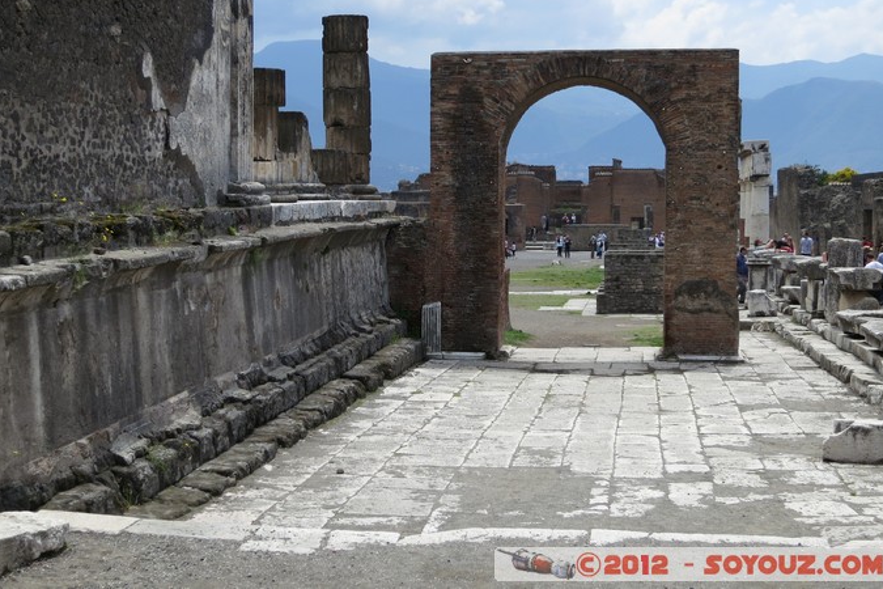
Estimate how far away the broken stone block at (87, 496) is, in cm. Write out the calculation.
Edges: (46, 502), (125, 507)
Actual size ≈ 37.4 cm
Size in the image = √((125 − 46)² + (507 − 502)²) = 79 px
Focal length ≈ 1310 px
Depth = focal length × actual size / size in the image = 1310 × 37.4 / 79 = 620.2 cm
